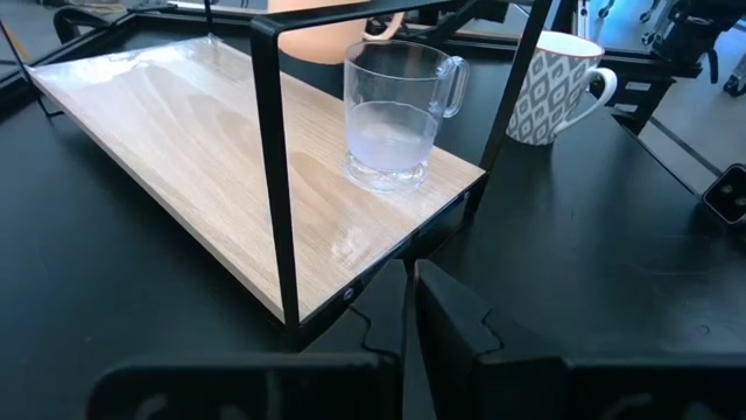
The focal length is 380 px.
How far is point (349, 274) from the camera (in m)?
0.227
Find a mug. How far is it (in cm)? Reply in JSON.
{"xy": [563, 70], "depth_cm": 37.0}
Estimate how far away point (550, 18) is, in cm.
66.6
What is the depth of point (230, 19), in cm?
66.5
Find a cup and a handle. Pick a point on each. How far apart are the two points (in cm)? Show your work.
Cup: pixel (398, 134), depth ≈ 25.1 cm
Handle: pixel (607, 75), depth ≈ 36.4 cm
Offset across the image ≈ 22.7 cm
Depth offset = 36.4 − 25.1 = 11.3 cm
Straight-line distance = √(offset across the image² + depth offset²) = √(22.7² + 11.3²) = 25.4 cm
